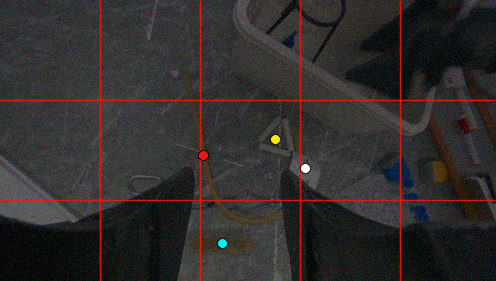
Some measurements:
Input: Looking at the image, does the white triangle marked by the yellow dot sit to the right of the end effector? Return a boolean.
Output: true
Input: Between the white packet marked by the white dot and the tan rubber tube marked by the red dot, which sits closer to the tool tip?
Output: tan rubber tube
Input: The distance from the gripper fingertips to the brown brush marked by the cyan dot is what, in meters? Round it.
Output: 0.24
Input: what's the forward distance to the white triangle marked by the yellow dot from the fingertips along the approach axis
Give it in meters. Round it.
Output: 0.19
